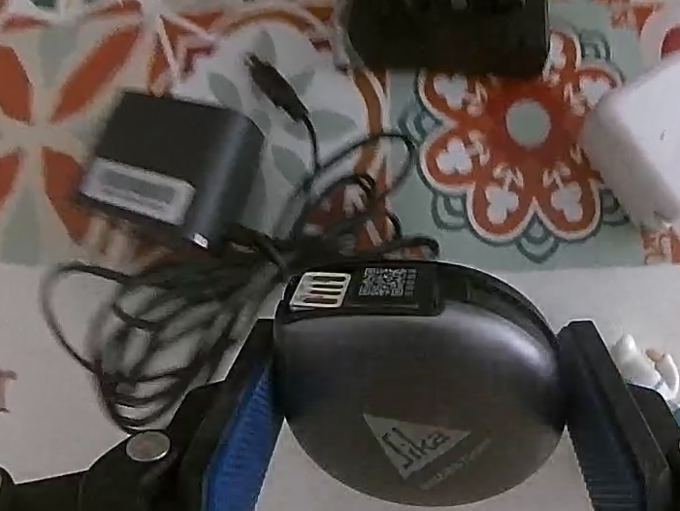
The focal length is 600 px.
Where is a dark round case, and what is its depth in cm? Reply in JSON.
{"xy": [419, 381], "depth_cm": 9.4}
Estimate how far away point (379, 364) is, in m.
0.094
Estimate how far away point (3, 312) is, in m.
0.175
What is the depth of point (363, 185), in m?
0.184
